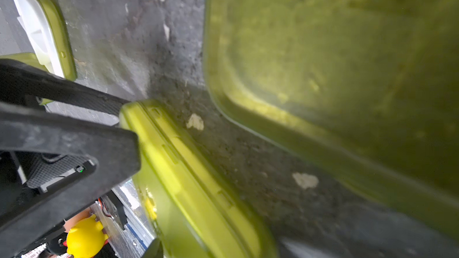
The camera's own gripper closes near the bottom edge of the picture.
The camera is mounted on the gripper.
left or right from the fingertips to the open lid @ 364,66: Right
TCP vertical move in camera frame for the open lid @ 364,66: Up
